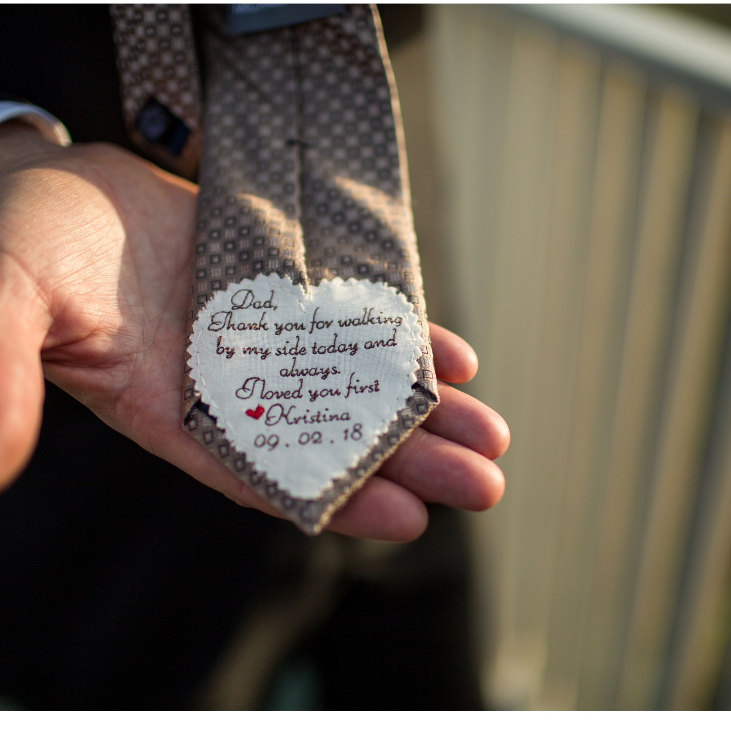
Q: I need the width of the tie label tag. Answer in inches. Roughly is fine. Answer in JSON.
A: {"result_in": 3}
